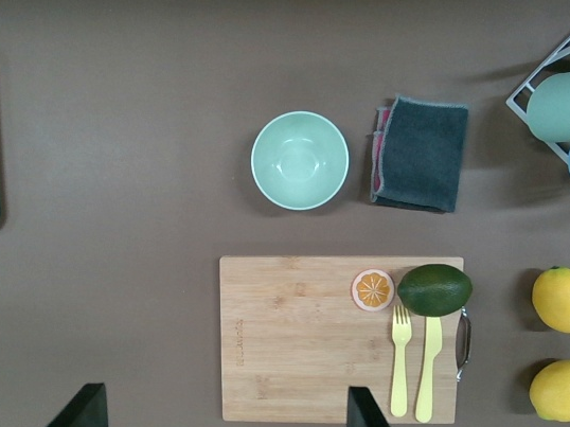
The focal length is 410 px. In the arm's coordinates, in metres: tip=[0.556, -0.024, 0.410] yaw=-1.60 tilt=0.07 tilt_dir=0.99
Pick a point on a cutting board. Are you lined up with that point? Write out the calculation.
Cutting board: at (299, 341)
Spot straight below the gripper: (264, 267)
Offset right in the picture ~ 0.047 m
Offset up in the picture ~ -0.104 m
Picture right, in the arm's axes = (cos(yaw), sin(yaw)) = (cos(-1.60), sin(-1.60)) = (-0.029, -1.000)
Picture up, in the arm's axes = (-sin(yaw), cos(yaw)) = (1.000, -0.029)
Move = offset right * picture right + offset up * picture up = 0.047 * (-0.029, -1.000) + (-0.104) * (1.000, -0.029) = (-0.105, -0.044) m
Goal = tip + move = (0.556, -0.024) + (-0.105, -0.044) = (0.451, -0.068) m
Length of the move = sqrt((-0.105)**2 + (-0.044)**2) = 0.114 m
Lined up (within 0.02 m)? 0.114 >= 0.02, so no
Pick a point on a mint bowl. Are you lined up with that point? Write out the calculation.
Mint bowl: at (299, 155)
Spot straight below the gripper: (264, 267)
Offset right in the picture ~ 0.049 m
Offset up in the picture ~ 0.149 m
Picture right, in the arm's axes = (cos(yaw), sin(yaw)) = (cos(-1.60), sin(-1.60)) = (-0.029, -1.000)
Picture up, in the arm's axes = (-sin(yaw), cos(yaw)) = (1.000, -0.029)
Move = offset right * picture right + offset up * picture up = 0.049 * (-0.029, -1.000) + 0.149 * (1.000, -0.029) = (0.148, -0.053) m
Goal = tip + move = (0.556, -0.024) + (0.148, -0.053) = (0.704, -0.077) m
Length of the move = sqrt(0.148**2 + (-0.053)**2) = 0.157 m
Lined up (within 0.02 m)? 0.157 >= 0.02, so no
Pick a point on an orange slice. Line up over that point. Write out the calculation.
Orange slice: at (372, 285)
Spot straight below the gripper: (264, 267)
Offset right in the picture ~ 0.145 m
Offset up in the picture ~ -0.025 m
Picture right, in the arm's axes = (cos(yaw), sin(yaw)) = (cos(-1.60), sin(-1.60)) = (-0.029, -1.000)
Picture up, in the arm's axes = (-sin(yaw), cos(yaw)) = (1.000, -0.029)
Move = offset right * picture right + offset up * picture up = 0.145 * (-0.029, -1.000) + (-0.025) * (1.000, -0.029) = (-0.029, -0.144) m
Goal = tip + move = (0.556, -0.024) + (-0.029, -0.144) = (0.527, -0.168) m
Length of the move = sqrt((-0.029)**2 + (-0.144)**2) = 0.147 m
Lined up to begin with (within 0.02 m)? 0.147 >= 0.02, so no
